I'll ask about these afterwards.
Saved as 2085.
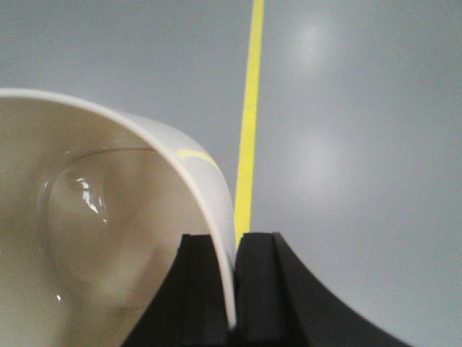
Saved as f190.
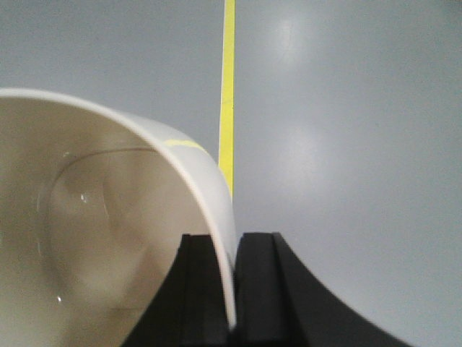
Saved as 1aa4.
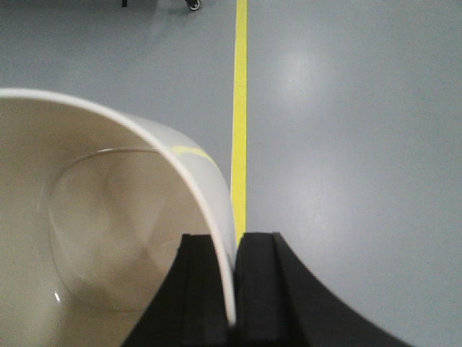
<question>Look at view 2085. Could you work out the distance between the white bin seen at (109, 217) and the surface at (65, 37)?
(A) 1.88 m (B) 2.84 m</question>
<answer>(A) 1.88 m</answer>
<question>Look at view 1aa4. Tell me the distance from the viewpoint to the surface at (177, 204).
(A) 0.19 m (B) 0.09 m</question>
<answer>(A) 0.19 m</answer>
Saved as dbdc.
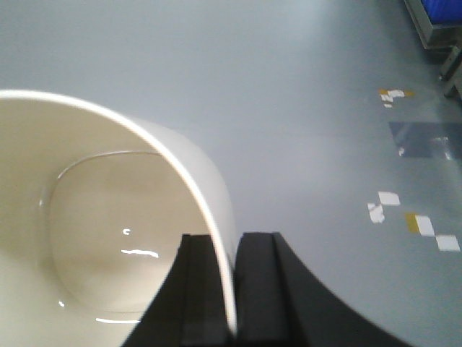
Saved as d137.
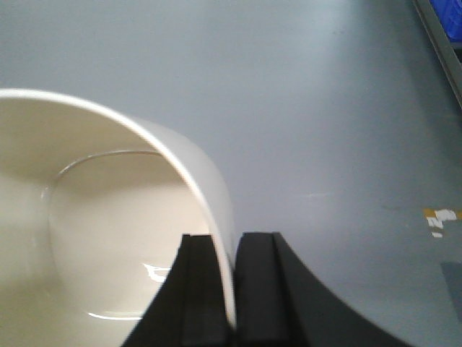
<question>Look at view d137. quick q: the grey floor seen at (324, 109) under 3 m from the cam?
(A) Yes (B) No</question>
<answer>(A) Yes</answer>
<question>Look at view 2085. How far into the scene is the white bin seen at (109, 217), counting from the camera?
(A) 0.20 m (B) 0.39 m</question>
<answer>(A) 0.20 m</answer>
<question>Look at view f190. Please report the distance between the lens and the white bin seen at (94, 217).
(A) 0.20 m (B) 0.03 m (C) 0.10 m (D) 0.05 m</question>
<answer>(A) 0.20 m</answer>
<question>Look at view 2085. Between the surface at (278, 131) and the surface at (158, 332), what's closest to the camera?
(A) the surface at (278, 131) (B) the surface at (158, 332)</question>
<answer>(B) the surface at (158, 332)</answer>
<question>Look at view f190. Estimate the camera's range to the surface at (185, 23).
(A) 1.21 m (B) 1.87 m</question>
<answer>(B) 1.87 m</answer>
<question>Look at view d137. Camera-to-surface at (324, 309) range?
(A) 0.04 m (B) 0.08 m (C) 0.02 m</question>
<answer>(B) 0.08 m</answer>
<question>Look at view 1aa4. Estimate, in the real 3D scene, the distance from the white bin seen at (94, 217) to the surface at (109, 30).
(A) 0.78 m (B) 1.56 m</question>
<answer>(B) 1.56 m</answer>
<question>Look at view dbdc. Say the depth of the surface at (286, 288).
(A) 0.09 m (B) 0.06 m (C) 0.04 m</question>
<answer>(A) 0.09 m</answer>
